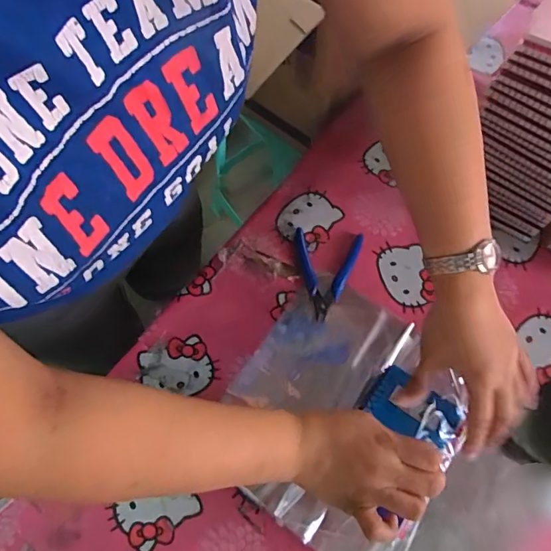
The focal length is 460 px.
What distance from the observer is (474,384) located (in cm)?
39.1

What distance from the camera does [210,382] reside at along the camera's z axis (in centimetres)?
52.6

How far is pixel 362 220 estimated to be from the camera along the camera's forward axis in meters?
0.596

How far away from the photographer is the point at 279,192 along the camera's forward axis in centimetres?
62.0

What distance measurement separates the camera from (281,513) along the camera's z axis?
0.450 m

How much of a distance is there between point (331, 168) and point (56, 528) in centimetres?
52.8

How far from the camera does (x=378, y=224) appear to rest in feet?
1.946

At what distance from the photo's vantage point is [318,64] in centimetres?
60.3

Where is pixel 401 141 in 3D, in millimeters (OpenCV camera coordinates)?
(104, -110, 379)

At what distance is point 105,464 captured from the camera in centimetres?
29.5

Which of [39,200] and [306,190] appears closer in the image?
[39,200]

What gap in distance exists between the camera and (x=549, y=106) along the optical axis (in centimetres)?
43.1

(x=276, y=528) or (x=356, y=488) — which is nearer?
(x=356, y=488)

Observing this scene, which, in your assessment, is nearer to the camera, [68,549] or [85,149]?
[85,149]

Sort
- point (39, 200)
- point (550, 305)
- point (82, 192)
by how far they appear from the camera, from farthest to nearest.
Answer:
point (550, 305), point (82, 192), point (39, 200)

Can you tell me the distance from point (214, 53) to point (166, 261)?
20.78 inches

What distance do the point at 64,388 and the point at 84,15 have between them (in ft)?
0.712

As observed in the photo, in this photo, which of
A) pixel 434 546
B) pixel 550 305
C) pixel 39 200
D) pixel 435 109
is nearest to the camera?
pixel 39 200

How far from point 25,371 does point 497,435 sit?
14.77 inches

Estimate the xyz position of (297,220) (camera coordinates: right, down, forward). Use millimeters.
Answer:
(28, -72, 603)

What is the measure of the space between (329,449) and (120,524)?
0.782 ft

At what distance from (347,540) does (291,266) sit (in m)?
0.304

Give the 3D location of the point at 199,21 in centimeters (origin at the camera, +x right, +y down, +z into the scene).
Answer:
(-4.0, -13.4, 24.3)
